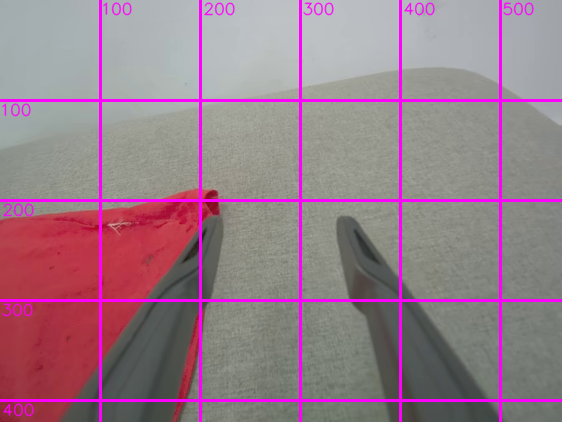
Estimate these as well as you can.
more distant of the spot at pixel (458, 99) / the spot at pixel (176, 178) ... the spot at pixel (458, 99)
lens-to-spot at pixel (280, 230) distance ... 8 inches
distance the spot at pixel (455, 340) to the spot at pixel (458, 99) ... 10 inches
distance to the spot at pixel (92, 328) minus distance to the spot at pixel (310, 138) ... -4 inches
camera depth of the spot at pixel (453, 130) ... 10 inches
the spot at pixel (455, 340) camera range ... 6 inches
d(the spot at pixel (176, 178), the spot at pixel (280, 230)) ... 4 inches
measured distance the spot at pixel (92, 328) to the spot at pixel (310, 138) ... 9 inches
